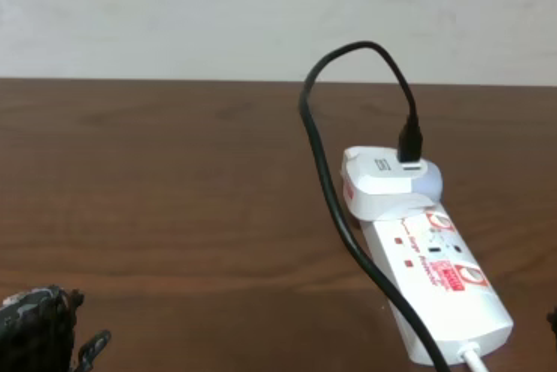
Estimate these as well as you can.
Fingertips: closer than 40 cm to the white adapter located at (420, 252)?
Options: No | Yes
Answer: Yes
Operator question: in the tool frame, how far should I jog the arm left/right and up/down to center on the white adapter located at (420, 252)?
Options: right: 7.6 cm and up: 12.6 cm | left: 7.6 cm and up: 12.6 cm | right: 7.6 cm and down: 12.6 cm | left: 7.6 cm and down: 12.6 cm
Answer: right: 7.6 cm and down: 12.6 cm
